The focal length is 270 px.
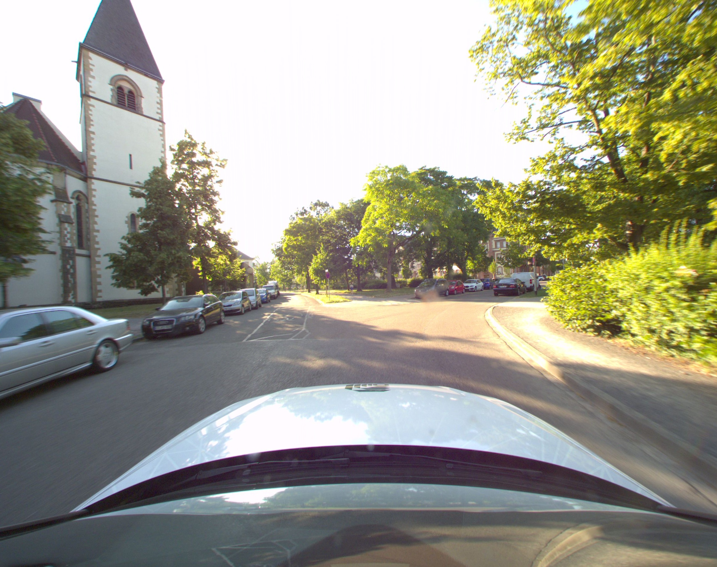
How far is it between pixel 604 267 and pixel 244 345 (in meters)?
8.66

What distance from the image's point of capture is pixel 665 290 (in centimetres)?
412

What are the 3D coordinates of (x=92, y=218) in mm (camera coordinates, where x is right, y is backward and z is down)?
(-25192, -24951, -5820)

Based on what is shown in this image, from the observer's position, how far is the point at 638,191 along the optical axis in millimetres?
6662

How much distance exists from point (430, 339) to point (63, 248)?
101ft

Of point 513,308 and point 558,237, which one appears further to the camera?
point 513,308

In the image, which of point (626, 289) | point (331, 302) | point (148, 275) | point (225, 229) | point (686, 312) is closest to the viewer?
point (686, 312)

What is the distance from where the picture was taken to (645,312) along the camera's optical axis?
4488 mm

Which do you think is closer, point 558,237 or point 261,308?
point 558,237

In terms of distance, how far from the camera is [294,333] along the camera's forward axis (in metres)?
8.28

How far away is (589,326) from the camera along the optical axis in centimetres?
603

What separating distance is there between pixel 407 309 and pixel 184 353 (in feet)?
33.6

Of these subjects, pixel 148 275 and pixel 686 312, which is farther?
pixel 148 275

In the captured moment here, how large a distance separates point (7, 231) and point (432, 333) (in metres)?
11.3

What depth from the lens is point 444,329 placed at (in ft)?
27.1

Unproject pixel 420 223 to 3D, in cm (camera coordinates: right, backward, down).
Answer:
(527, -2466, -526)

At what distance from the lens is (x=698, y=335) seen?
370cm

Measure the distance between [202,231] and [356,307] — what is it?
1581 cm

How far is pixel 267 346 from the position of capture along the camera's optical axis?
674 centimetres

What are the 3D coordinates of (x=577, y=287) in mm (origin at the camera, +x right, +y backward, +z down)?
(5105, -6394, 131)

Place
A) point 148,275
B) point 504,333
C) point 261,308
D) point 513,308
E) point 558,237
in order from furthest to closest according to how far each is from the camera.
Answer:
point 261,308 > point 148,275 > point 513,308 > point 558,237 > point 504,333

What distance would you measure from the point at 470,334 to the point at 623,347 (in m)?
3.07

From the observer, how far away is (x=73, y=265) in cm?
2257
